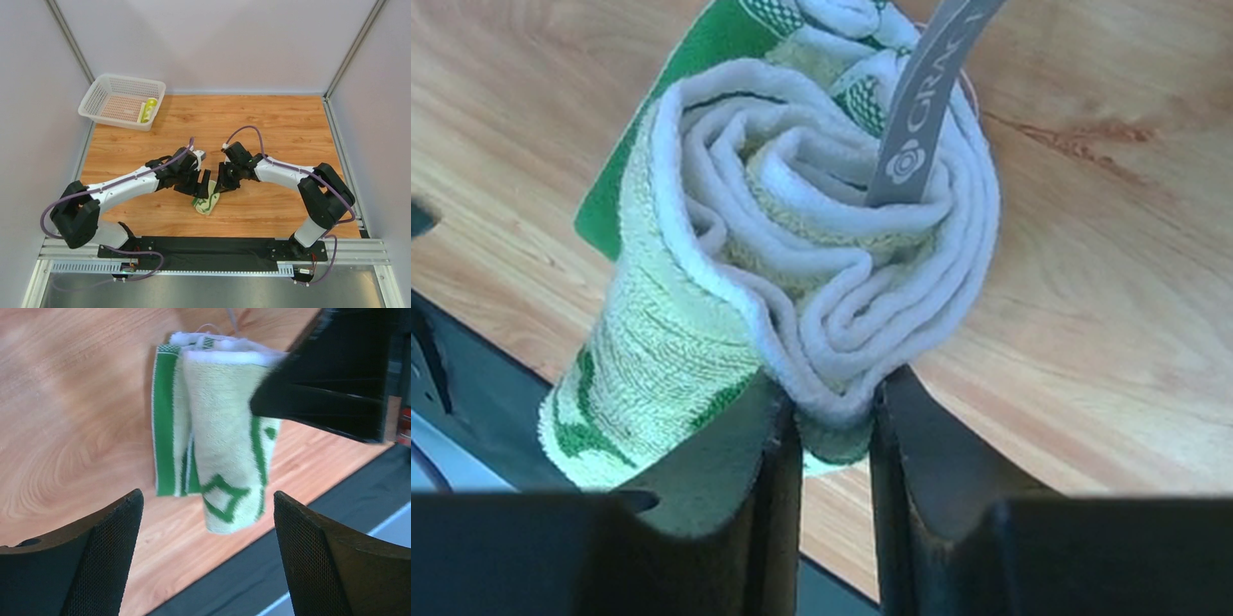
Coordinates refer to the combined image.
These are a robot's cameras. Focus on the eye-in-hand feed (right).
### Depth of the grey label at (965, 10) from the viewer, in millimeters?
Its depth is about 122 millimeters.

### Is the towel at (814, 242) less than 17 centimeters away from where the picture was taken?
yes

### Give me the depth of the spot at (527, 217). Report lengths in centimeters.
About 25.8 centimeters from the camera.

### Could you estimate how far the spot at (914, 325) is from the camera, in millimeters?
It's roughly 120 millimeters from the lens.

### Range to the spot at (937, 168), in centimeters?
Around 12.6 centimeters.

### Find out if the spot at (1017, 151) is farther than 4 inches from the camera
yes

